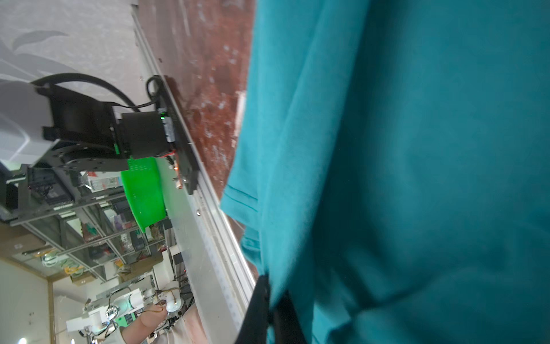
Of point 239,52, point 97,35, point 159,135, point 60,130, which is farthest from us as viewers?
point 97,35

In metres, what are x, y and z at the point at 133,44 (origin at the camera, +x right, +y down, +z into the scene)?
(-0.330, -0.293, 0.469)

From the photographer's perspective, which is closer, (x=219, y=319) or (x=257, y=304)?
(x=257, y=304)

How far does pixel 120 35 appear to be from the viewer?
44.7cm

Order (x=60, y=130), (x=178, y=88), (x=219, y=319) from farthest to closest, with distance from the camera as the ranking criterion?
(x=219, y=319) > (x=178, y=88) > (x=60, y=130)

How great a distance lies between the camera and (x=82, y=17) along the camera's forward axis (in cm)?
39.8

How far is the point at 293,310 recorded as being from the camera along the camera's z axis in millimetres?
70

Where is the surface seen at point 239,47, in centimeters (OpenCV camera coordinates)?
(-1.9, -7.5, 12.4)

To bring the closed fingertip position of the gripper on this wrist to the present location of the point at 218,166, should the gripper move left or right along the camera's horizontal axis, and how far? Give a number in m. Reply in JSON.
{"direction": "left", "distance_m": 0.050}

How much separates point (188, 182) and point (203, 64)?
15.9cm

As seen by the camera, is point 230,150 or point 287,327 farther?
point 230,150

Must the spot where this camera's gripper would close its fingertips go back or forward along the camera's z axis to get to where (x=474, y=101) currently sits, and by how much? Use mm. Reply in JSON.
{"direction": "back", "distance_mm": 49}

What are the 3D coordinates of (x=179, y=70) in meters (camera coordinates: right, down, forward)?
(-0.110, -0.117, 0.238)

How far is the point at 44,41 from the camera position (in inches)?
15.67

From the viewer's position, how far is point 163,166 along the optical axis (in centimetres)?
54.8

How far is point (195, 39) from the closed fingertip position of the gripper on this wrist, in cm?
19.7

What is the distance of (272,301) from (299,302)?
2.0 centimetres

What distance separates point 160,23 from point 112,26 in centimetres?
28.5

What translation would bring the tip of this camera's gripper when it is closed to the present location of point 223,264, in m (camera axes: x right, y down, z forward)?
(-0.056, 0.057, 0.149)

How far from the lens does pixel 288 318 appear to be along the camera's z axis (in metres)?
0.066

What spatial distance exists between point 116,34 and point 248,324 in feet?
2.019

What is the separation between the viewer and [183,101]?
255 mm

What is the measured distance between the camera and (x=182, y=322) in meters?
0.811

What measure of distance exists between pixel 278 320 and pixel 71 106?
0.294 m

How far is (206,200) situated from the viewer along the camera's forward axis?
0.260 meters

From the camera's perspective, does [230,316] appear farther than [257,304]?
Yes

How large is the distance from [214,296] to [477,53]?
1.317 feet
